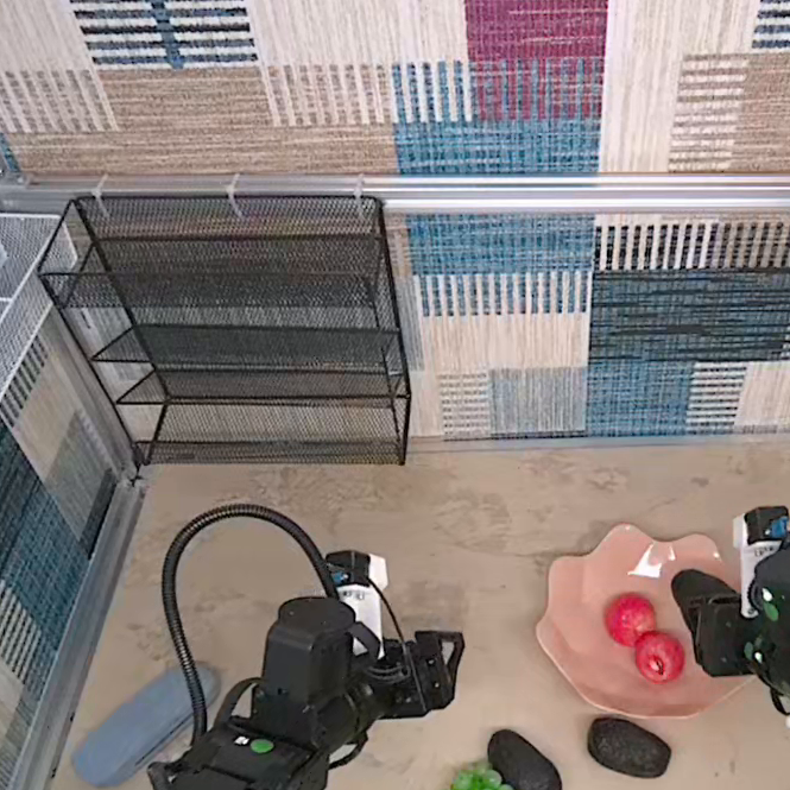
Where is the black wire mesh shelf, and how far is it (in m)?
(203, 324), 1.117 m
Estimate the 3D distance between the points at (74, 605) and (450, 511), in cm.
48.8
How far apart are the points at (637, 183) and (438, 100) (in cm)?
22.6
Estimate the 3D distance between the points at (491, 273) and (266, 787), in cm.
69.4
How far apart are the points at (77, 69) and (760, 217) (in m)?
0.726
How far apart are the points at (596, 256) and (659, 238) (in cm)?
7.5
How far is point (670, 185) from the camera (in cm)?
97.3
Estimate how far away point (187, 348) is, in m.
1.138
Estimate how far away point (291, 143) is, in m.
0.935
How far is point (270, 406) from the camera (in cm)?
121.6
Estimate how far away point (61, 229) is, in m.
0.917
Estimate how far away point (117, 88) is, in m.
0.885
